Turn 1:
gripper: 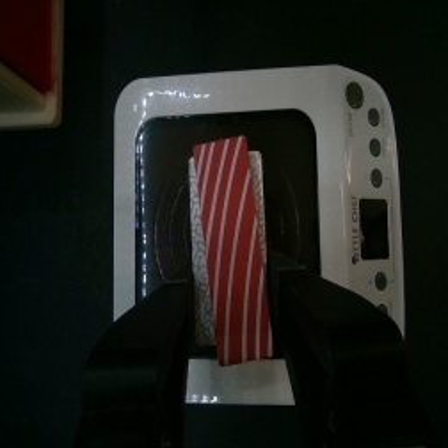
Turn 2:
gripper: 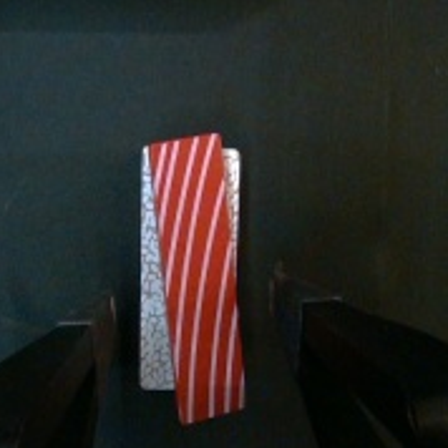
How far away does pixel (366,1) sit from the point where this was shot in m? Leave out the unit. 0.143
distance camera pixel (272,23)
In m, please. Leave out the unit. 0.137
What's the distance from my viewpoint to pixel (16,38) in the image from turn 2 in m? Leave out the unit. 0.120
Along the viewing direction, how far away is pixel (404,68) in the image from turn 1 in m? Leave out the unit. 0.164
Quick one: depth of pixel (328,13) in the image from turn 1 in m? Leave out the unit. 0.169
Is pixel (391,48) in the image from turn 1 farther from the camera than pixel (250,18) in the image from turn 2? Yes.
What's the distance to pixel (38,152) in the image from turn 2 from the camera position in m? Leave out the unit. 0.123
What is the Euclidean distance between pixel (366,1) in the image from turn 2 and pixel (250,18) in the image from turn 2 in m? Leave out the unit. 0.042
